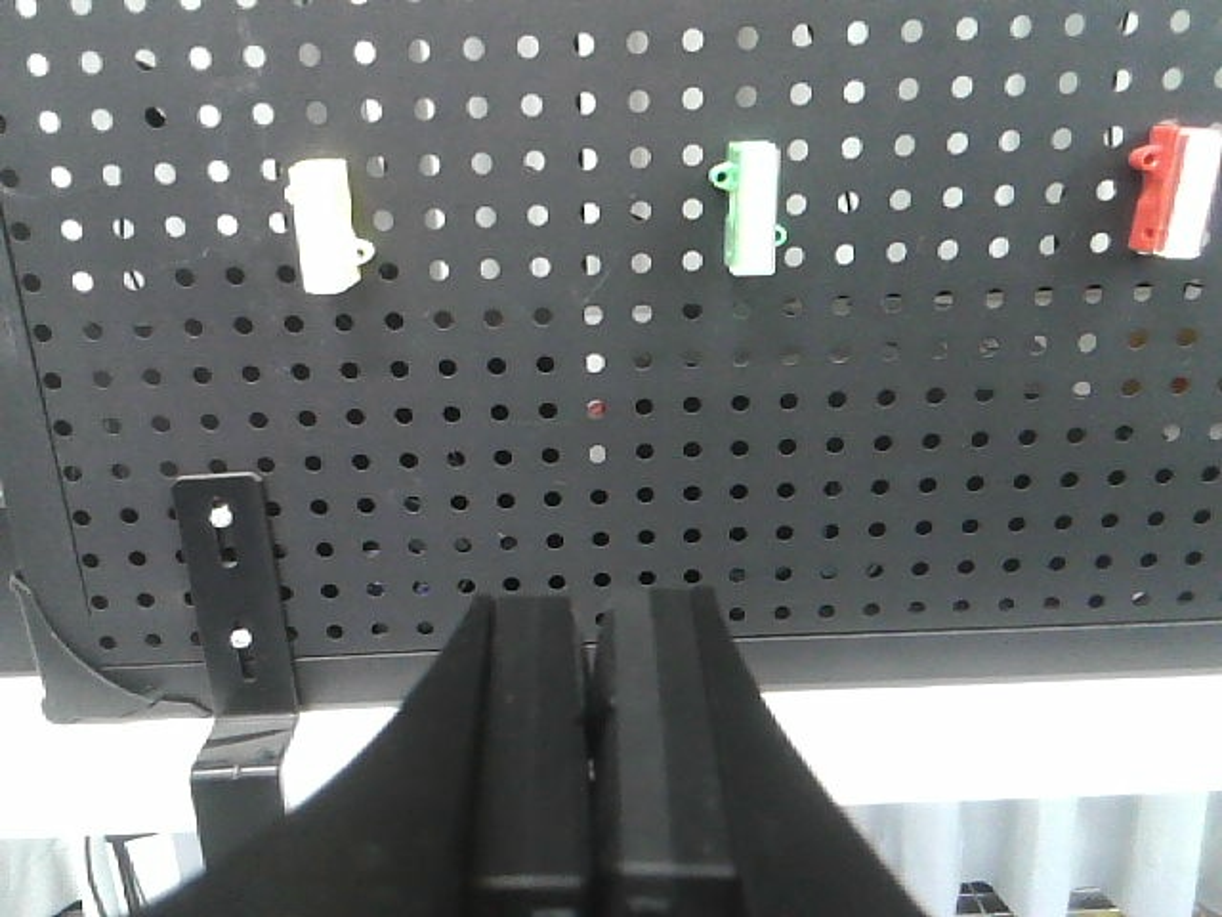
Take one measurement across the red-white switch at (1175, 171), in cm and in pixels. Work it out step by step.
True size ~ 4.0 cm
Edge pixels: (1175, 123), (1175, 258)
Size in the image = 258 - 123 = 135 px
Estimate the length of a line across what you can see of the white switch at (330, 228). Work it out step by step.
True size ~ 3.8 cm
Edge pixels: (316, 159), (343, 290)
Size in the image = sqrt((343 - 316)**2 + (290 - 159)**2) = 134 px
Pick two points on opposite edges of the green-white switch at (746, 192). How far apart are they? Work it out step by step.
True size ~ 3.9 cm
Edge pixels: (743, 142), (752, 276)
Size in the image = sqrt((752 - 743)**2 + (276 - 142)**2) = 134 px
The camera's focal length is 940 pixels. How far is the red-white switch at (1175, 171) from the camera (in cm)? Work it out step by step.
Depth = focal length * true size / size in the image = 940 * 4.0 / 135 = 27.9 cm
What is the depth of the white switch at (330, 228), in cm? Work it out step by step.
Depth = focal length * true size / size in the image = 940 * 3.8 / 134 = 26.7 cm
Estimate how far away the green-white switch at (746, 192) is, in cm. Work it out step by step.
Depth = focal length * true size / size in the image = 940 * 3.9 / 134 = 27.4 cm
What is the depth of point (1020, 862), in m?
1.259
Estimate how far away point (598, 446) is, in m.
0.322
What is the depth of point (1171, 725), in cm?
34.0
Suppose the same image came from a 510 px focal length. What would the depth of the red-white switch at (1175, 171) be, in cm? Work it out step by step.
Depth = focal length * true size / size in the image = 510 * 4.0 / 135 = 15.1 cm
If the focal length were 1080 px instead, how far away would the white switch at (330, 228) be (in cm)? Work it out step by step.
Depth = focal length * true size / size in the image = 1080 * 3.8 / 134 = 30.6 cm
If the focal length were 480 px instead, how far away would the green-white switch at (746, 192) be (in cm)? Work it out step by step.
Depth = focal length * true size / size in the image = 480 * 3.9 / 134 = 14.0 cm
